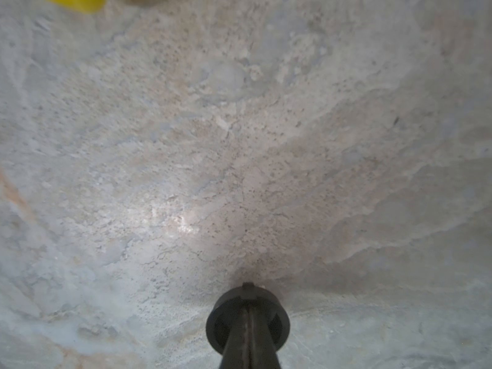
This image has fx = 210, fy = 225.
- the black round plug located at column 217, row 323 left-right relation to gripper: Left
